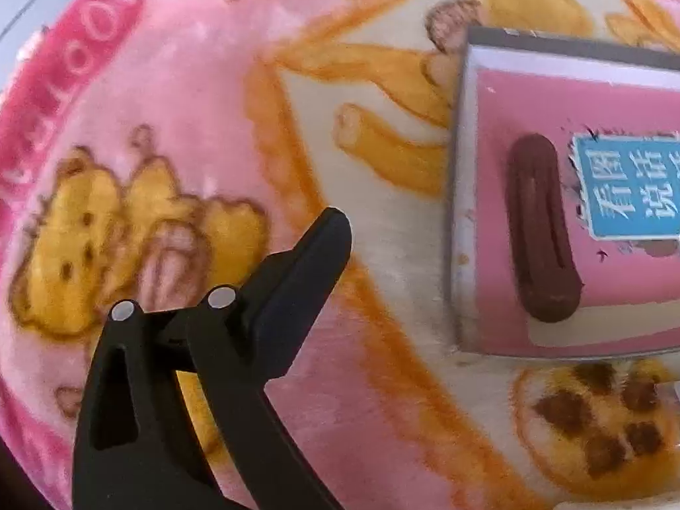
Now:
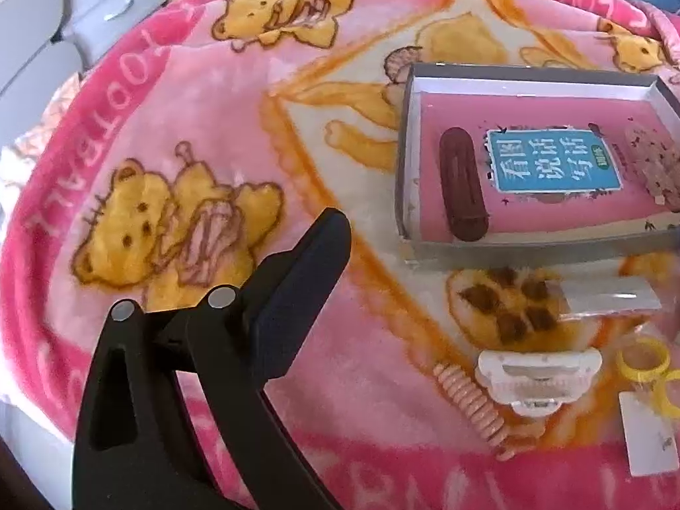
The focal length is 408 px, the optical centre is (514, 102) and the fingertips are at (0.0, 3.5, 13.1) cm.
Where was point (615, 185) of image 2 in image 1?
out of view
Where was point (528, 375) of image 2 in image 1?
out of view
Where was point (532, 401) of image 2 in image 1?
out of view
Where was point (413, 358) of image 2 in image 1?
[463, 503]
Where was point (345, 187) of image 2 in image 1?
[362, 217]
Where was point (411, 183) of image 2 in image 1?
[463, 219]
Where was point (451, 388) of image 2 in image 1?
out of view
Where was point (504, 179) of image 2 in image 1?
[600, 216]
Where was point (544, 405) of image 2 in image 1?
out of view
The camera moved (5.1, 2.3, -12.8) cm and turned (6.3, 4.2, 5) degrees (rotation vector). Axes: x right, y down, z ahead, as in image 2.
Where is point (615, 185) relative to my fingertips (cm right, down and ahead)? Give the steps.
Same point in image 1: out of view, so can't triangulate
Depth ≈ 37.7 cm
Right of the camera ≈ 9.7 cm
Down from the camera ≈ 8.0 cm
Offset = (right, down, depth) − fingertips = (9.7, 8.0, 37.7) − (0.0, 3.5, 13.1) = (9.7, 4.5, 24.6) cm
Between the fingers? no
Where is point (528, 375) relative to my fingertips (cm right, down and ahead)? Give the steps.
Same point in image 1: out of view, so can't triangulate
Depth ≈ 20.3 cm
Right of the camera ≈ 0.9 cm
Down from the camera ≈ 16.3 cm
Offset = (right, down, depth) − fingertips = (0.9, 16.3, 20.3) − (0.0, 3.5, 13.1) = (0.9, 12.8, 7.2) cm
Between the fingers? no
